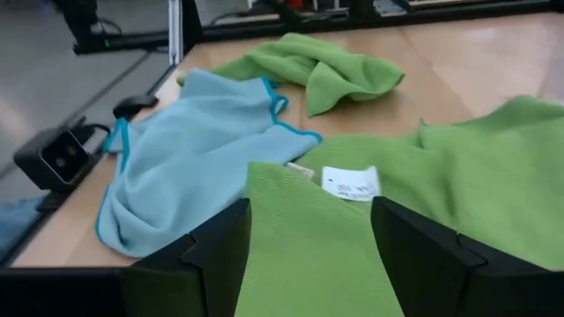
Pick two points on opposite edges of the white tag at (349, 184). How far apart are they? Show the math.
Physical size ≈ 4.7 cm
Opposite edges: (322, 184), (379, 184)
Size in pixels = 379 - 322 = 57 px
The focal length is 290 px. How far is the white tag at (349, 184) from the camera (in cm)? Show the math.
Distance from the camera = focal length * physical size / size in pixels = 290 * 4.7 / 57 = 23.9 cm
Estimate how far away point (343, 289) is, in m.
0.18
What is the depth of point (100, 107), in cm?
221.8
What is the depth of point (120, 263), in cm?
21.3
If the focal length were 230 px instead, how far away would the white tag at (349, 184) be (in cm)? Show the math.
Distance from the camera = focal length * physical size / size in pixels = 230 * 4.7 / 57 = 19.0 cm
